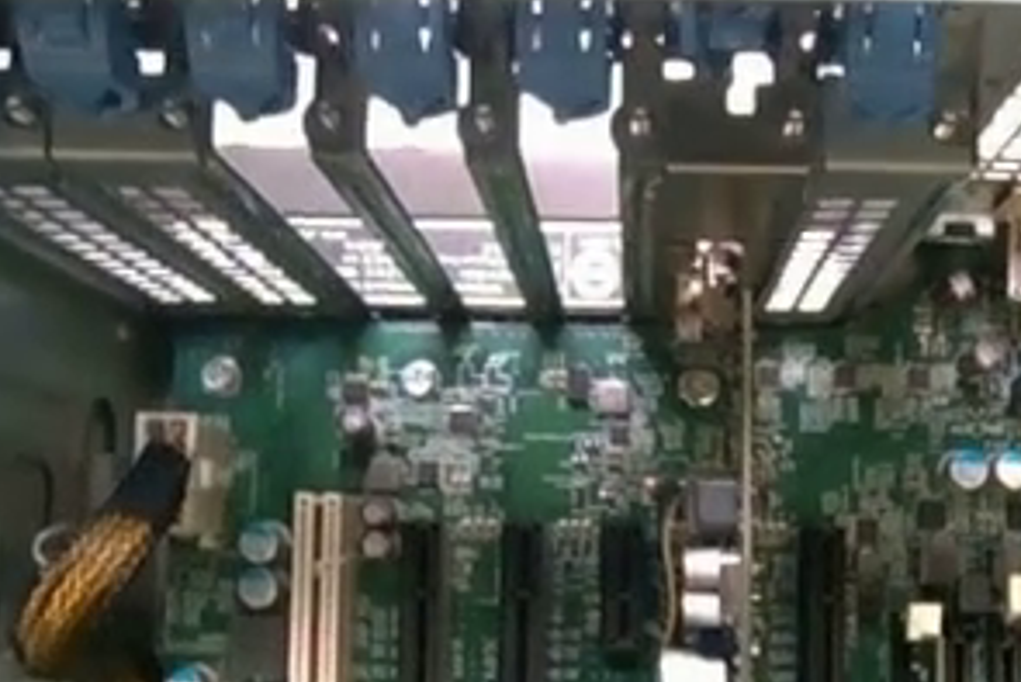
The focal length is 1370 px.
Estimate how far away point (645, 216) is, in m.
0.205
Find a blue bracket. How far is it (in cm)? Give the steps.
Location: (237, 29)
Opposite edges: (188, 55), (292, 55)
Apparent span = 292 - 188 = 104 px
Actual span ≈ 1.2 cm
Depth = focal length * actual span / apparent span = 1370 * 1.2 / 104 = 15.8 cm
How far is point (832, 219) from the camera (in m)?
0.206
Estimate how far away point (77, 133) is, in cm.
17.8
